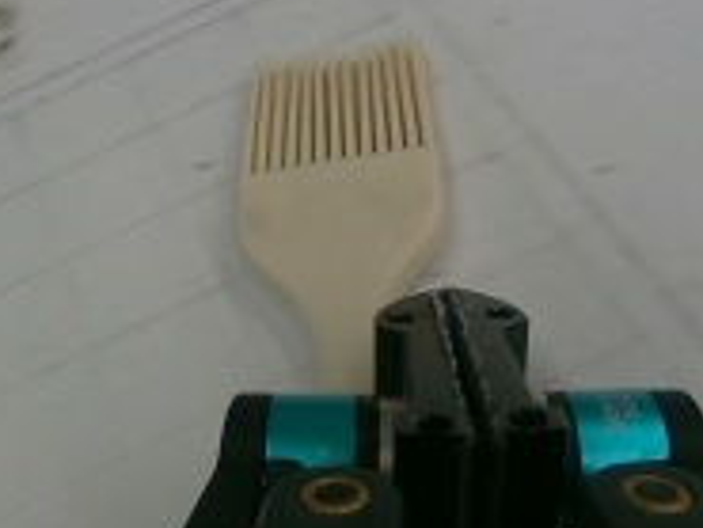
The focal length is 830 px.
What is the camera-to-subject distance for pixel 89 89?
6.43 inches

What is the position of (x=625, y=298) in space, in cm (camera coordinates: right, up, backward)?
(3.9, -0.5, -11.7)

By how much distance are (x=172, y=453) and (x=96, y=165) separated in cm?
6.1

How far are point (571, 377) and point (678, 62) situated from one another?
62 mm

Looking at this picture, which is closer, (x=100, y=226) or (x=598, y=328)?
(x=598, y=328)

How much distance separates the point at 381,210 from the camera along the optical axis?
0.428ft

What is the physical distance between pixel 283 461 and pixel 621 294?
2.39 inches

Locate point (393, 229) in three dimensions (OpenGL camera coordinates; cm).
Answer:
(0.6, 0.5, -12.8)

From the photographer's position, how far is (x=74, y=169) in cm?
15.2

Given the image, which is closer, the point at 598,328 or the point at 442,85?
the point at 598,328

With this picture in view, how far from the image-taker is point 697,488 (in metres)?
0.067

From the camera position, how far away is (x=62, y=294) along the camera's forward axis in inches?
5.34

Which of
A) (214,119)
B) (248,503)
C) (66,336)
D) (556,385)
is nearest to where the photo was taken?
(248,503)

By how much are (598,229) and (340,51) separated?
0.200 ft

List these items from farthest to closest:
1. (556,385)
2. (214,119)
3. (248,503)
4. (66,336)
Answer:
(214,119) > (66,336) > (556,385) > (248,503)

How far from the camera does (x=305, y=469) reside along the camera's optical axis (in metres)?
0.078

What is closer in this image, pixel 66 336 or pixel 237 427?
pixel 237 427

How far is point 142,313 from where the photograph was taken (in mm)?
130

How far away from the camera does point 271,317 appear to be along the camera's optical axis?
0.126m

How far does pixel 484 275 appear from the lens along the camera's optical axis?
0.123 meters

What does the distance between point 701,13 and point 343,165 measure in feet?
0.221

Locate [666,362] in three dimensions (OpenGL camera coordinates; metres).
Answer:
(0.042, -0.013, -0.110)

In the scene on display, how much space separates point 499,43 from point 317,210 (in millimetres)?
47
